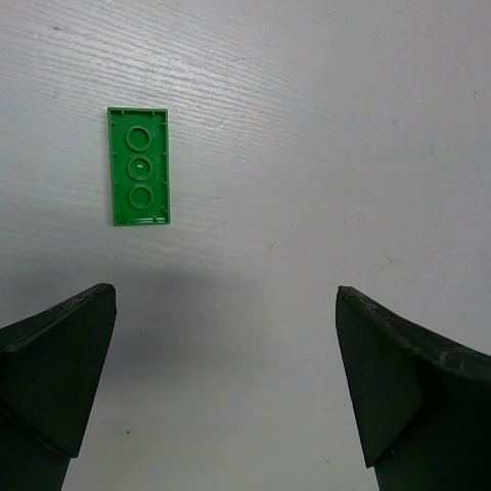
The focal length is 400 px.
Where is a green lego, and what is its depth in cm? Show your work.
Position in the image: (137, 130)
Opposite edges: (137, 109), (140, 224)
Size in the image = √((140 − 137)² + (224 − 109)²) = 115 px
True size ≈ 6.4 cm
Distance from the camera = focal length × true size ÷ size in the image = 400 × 6.4 ÷ 115 = 22.3 cm
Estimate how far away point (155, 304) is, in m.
0.25
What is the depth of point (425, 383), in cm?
7.7
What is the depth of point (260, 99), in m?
0.24
